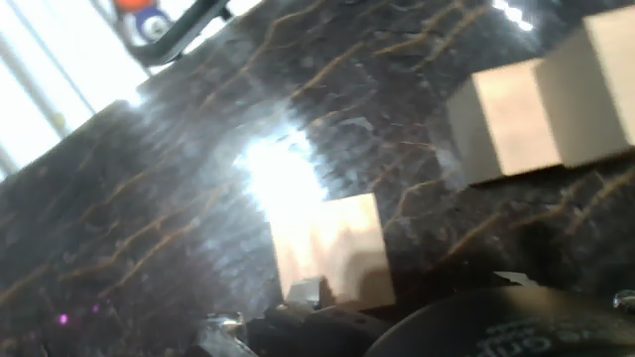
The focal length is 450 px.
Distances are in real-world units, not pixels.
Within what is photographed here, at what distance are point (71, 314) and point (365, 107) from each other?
0.234 metres

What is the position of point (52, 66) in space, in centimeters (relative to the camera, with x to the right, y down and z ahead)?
(-18.7, -7.9, 30.9)

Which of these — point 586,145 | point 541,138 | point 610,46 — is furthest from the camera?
point 541,138

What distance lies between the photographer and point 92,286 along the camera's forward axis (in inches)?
11.46

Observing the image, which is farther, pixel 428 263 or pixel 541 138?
pixel 428 263

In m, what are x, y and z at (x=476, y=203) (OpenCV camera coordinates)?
(0.102, 0.015, 0.301)

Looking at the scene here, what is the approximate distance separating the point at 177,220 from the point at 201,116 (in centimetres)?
7.2

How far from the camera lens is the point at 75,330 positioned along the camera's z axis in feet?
0.945

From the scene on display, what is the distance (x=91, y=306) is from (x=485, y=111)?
27.0cm

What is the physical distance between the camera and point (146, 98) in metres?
0.306

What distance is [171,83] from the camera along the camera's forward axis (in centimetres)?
30.7

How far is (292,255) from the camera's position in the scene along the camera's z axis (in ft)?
0.781

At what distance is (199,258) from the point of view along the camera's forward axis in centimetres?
29.4

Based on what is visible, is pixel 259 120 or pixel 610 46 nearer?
pixel 610 46

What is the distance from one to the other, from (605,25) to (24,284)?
356 millimetres

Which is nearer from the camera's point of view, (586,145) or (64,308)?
(586,145)

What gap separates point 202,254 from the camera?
0.295m

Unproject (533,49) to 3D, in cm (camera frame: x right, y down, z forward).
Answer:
(14.5, -9.2, 31.3)

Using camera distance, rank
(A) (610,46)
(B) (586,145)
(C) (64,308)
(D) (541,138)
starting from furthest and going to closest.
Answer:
(C) (64,308) → (D) (541,138) → (B) (586,145) → (A) (610,46)

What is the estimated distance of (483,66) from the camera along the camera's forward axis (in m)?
0.311

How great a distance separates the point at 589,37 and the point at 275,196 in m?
0.195

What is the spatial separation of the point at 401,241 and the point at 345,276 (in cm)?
7.3

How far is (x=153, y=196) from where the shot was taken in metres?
0.298
